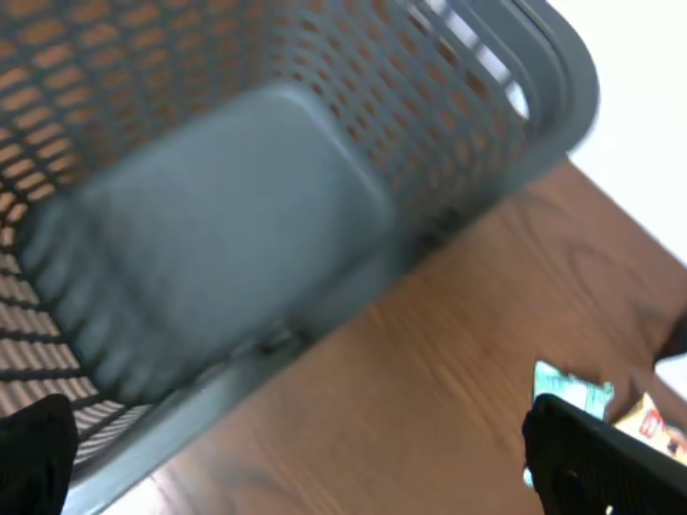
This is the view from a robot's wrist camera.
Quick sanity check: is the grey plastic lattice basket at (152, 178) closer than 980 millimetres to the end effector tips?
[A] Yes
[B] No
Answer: A
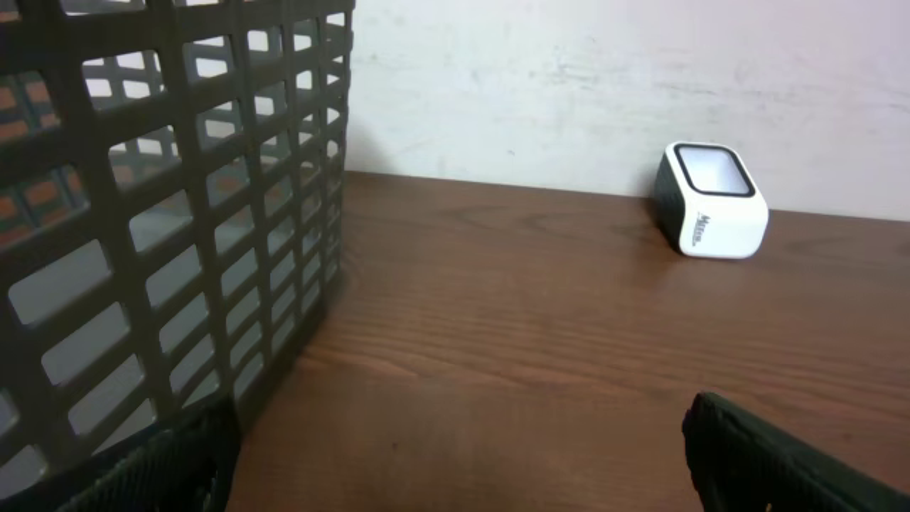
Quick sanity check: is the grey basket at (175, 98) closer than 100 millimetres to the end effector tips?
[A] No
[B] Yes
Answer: A
